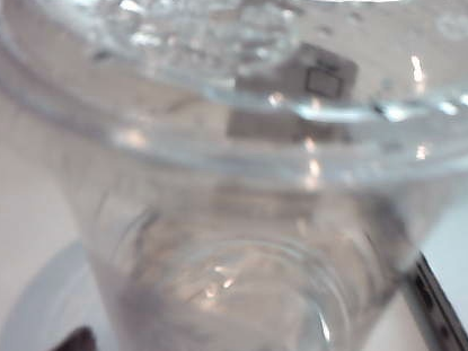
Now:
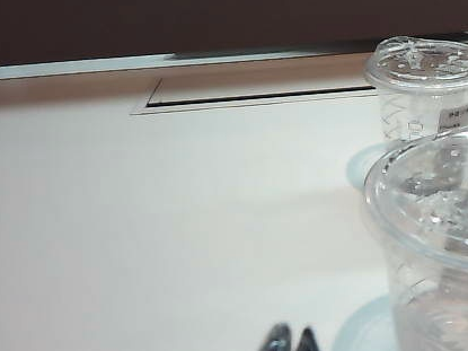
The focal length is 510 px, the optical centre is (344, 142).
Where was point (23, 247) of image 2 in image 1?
out of view
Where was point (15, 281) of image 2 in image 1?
out of view
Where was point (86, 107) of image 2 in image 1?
out of view
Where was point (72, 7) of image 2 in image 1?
out of view
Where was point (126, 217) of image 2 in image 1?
out of view
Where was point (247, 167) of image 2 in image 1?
out of view
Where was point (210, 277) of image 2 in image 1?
out of view
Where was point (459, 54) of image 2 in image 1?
out of view
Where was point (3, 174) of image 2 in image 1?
out of view
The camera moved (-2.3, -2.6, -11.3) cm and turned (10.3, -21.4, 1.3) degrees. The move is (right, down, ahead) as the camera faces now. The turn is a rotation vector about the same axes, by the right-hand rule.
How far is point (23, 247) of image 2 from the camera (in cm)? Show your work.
In image 1: out of view, so can't triangulate
Estimated depth ≈ 38.2 cm
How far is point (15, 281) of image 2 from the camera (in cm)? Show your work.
In image 1: out of view, so can't triangulate
Estimated depth ≈ 35.0 cm
